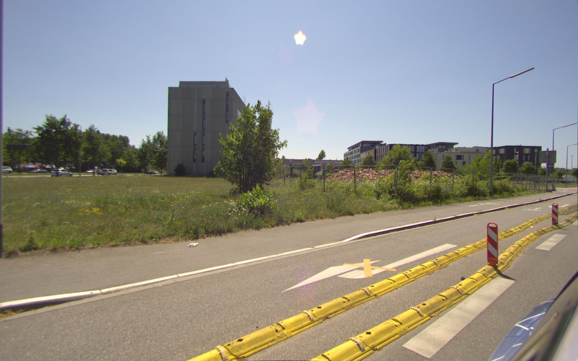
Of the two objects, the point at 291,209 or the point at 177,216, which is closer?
the point at 177,216

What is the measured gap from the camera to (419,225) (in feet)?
30.9

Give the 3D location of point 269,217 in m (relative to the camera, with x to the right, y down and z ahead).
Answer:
(-0.46, 1.12, 8.68)

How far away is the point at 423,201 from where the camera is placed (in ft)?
50.0

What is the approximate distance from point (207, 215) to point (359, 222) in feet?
15.0

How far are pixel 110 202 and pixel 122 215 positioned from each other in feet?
9.32

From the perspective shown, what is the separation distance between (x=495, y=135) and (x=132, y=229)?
24758 mm

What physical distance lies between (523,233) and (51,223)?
11878 millimetres

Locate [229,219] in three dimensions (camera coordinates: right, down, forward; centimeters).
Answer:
(-143, 103, 761)

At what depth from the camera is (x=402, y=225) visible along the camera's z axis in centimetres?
899

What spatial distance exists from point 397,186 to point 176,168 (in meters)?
69.7

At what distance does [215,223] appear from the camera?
298 inches

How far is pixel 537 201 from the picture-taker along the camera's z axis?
21091 millimetres

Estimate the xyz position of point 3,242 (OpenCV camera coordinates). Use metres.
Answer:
(-4.56, 1.01, 4.84)

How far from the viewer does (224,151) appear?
17.0m

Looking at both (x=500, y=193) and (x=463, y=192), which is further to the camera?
(x=500, y=193)

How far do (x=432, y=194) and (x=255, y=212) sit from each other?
11.6 meters

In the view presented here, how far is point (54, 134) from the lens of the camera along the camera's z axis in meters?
51.1

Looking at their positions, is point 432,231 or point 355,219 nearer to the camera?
point 432,231

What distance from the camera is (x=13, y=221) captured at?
722 centimetres

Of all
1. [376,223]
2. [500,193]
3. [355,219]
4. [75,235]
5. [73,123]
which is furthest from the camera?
[73,123]

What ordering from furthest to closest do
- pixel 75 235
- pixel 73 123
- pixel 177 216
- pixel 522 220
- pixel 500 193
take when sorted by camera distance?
pixel 73 123 > pixel 500 193 > pixel 522 220 > pixel 177 216 > pixel 75 235

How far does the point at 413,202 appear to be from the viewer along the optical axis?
14595 mm
